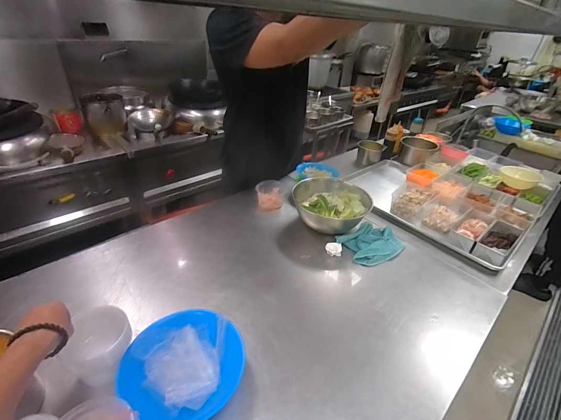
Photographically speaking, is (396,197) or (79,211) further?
(79,211)

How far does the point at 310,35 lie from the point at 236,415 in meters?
0.877

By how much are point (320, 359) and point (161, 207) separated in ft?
5.617

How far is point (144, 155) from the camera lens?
1706 millimetres

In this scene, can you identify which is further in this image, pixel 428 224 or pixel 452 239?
pixel 428 224

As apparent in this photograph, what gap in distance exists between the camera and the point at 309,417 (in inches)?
21.12

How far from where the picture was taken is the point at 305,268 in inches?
33.75

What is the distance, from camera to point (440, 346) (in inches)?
25.85

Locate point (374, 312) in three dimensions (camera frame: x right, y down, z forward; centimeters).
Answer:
(23.5, 25.4, 72.5)

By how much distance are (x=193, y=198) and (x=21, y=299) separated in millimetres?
1479

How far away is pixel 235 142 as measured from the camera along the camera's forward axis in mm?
1163

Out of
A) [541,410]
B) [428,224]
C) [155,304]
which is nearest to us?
[155,304]

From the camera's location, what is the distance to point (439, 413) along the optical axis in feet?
1.797

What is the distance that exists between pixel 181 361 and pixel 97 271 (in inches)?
15.91

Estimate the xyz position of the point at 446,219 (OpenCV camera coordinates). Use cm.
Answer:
(58.8, 3.4, 103.3)

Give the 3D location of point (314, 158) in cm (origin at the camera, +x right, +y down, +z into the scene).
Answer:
(25.6, -38.9, 217.9)

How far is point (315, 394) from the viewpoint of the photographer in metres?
0.571

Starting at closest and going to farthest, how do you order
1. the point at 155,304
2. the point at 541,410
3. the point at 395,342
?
the point at 395,342 → the point at 155,304 → the point at 541,410

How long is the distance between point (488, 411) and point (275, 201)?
1.359 meters

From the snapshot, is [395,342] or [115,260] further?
[115,260]

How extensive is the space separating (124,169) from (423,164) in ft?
5.244

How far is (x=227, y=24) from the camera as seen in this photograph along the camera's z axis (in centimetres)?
85.6

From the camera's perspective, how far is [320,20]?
0.743 m
